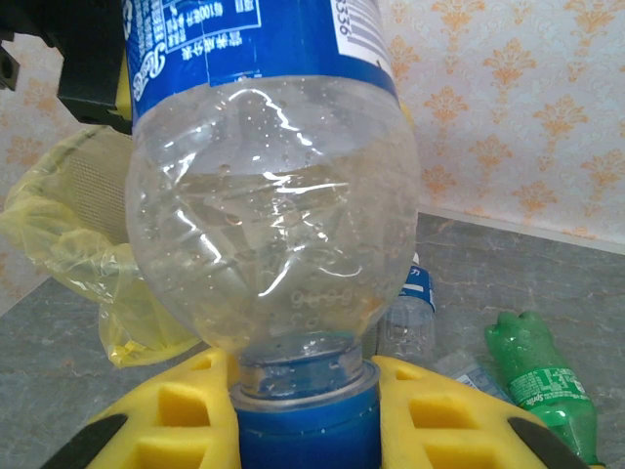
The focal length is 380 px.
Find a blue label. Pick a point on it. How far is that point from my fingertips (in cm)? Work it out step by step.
Where the fingertips would meet: pixel (317, 375), depth ≈ 9.3 cm
Blue label: pixel (186, 44), depth ≈ 6.7 cm
Forward = object depth − fingertip depth = 6.7 − 9.3 = -2.6 cm
Right of the fingertips ≈ -2.3 cm
Down from the fingertips ≈ -6.8 cm
Straight-line distance = √(forward² + right² + down²) = √((-2.6)² + (-2.3)² + (-6.8)²) = 7.6 cm
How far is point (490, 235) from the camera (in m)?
0.558
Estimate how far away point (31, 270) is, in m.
0.649
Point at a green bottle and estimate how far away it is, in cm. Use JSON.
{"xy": [541, 381], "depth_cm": 33.7}
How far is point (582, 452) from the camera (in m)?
0.307
